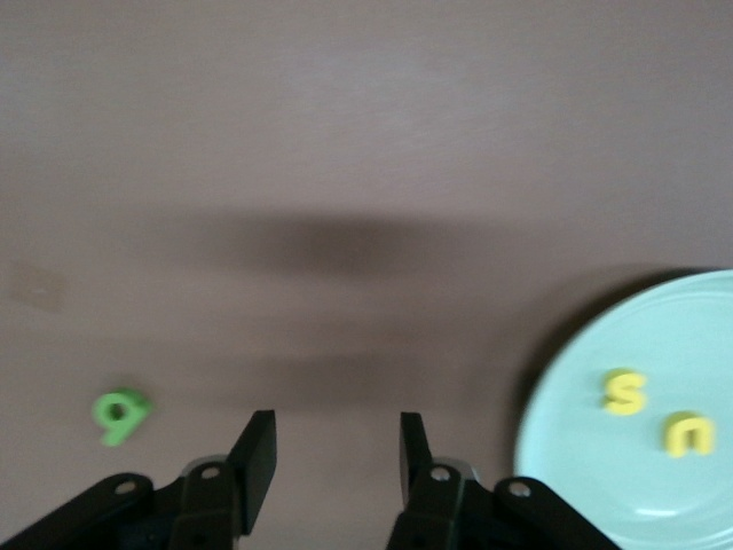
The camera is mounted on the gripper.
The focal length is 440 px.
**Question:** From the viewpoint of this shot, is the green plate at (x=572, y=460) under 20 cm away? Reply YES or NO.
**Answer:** NO

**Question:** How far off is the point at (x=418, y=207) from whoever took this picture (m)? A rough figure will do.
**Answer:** 0.23 m

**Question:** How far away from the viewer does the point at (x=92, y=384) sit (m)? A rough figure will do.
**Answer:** 0.25 m

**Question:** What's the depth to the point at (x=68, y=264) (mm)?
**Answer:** 236 mm

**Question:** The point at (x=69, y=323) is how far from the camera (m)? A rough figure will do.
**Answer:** 0.24 m

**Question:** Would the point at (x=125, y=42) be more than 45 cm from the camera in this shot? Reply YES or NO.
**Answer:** NO

